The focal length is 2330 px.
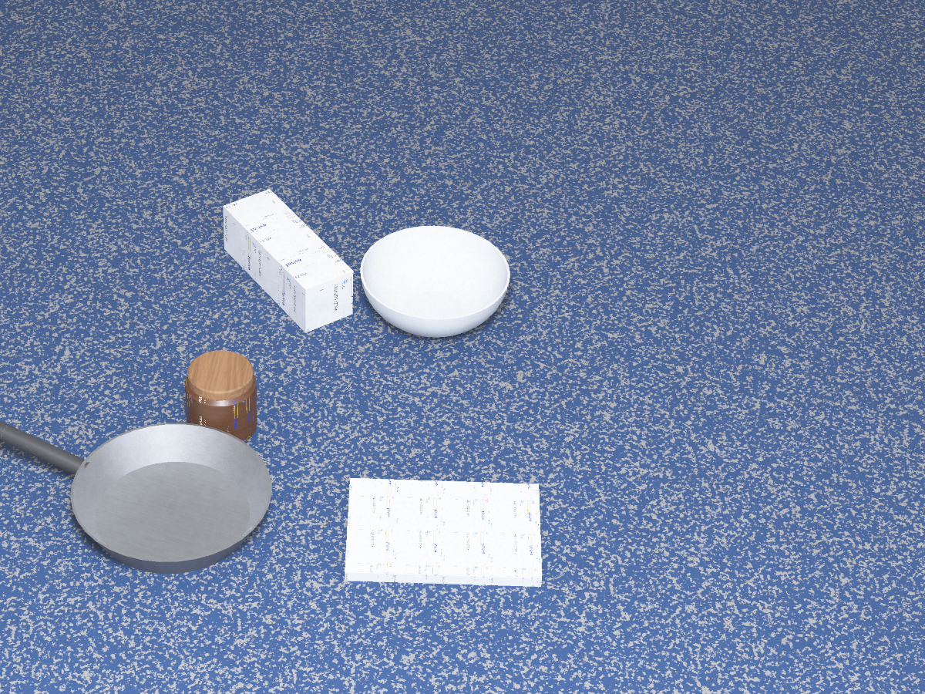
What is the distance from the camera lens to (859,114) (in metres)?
3.540

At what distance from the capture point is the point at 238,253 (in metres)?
3.186

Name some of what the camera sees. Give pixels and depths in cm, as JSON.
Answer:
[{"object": "bowl", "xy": [435, 280], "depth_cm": 317.7}, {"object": "box", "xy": [288, 260], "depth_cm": 308.9}]

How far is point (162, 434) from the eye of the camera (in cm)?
288.2

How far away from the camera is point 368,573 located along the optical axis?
2745 mm

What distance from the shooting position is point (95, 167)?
3.354 metres

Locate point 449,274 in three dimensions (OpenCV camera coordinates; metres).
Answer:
(-0.018, -0.099, 3.178)

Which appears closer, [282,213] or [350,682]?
[350,682]

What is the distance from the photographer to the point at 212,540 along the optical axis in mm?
2790

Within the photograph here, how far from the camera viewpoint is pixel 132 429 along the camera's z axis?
2871mm

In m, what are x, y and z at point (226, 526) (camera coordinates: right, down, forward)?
(-0.285, 0.216, 2.808)

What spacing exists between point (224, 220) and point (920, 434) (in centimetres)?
97.8

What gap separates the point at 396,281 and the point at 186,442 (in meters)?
0.427

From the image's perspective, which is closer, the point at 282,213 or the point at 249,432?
the point at 249,432

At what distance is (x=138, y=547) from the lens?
277.5 centimetres

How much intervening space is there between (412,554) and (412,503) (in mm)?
86

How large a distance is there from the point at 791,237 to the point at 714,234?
0.109 meters

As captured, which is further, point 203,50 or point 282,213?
point 203,50
